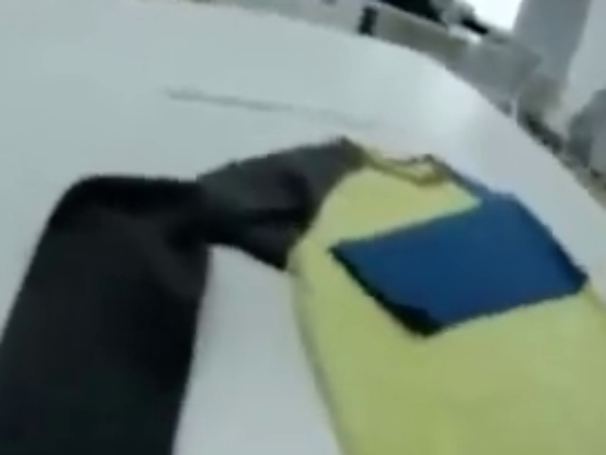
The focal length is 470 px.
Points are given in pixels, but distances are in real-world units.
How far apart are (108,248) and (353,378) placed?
5.98 inches

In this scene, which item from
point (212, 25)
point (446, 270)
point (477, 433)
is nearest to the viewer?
point (477, 433)

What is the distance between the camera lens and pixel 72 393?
17.9 centimetres

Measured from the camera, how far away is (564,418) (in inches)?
10.72

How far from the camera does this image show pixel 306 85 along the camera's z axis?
617 millimetres

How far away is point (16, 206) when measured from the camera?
0.272 meters

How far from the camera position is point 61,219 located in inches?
9.92

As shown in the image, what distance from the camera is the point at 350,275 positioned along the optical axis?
311mm

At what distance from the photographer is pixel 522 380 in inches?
11.29

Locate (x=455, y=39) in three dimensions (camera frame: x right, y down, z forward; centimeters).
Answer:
(94.1, -109.5, 253.6)

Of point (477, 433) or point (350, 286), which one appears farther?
point (350, 286)

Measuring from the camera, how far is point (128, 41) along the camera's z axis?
0.602 meters

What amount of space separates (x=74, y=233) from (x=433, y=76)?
884mm

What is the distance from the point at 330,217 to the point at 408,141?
25.8 centimetres

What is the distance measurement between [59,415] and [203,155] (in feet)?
0.862

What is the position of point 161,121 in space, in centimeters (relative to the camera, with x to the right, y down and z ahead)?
(-12.6, -10.0, 41.9)

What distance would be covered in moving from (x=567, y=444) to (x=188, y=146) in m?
0.369

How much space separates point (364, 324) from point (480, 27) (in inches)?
130.98

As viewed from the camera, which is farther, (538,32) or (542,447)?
(538,32)

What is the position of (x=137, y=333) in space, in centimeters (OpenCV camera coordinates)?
(-8.0, 5.1, 21.5)

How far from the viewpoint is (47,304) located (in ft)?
0.701

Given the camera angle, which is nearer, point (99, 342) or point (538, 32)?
point (99, 342)

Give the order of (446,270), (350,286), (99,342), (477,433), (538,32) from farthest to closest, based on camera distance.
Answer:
(538,32), (446,270), (350,286), (477,433), (99,342)
